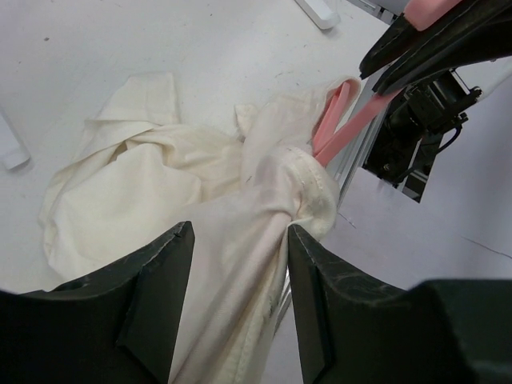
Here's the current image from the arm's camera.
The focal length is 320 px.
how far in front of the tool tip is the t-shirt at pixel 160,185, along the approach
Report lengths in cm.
21.5 cm

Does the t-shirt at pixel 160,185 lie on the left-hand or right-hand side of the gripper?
left

